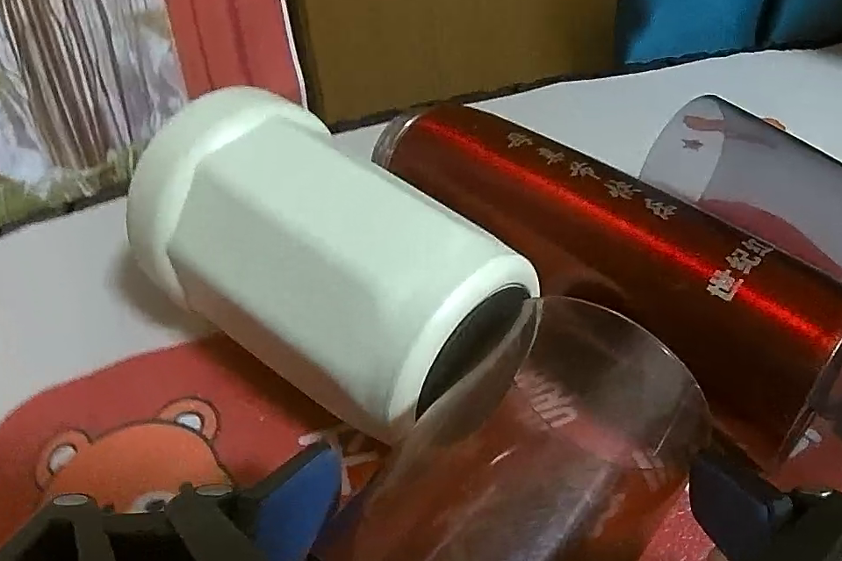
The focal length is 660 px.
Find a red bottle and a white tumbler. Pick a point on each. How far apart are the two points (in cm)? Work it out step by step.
Red bottle: pixel (764, 329), depth: about 17.4 cm
White tumbler: pixel (363, 290), depth: about 17.0 cm
Gap in the image plane: about 10.9 cm
Depth gap = 17.4 - 17.0 = 0.4 cm
Straight-line distance = sqrt(gap in the image plane^2 + depth gap^2) = sqrt(10.9^2 + 0.4^2) = 10.9 cm
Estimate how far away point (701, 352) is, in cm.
18.4
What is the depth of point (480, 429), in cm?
12.7
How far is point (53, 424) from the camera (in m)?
0.215
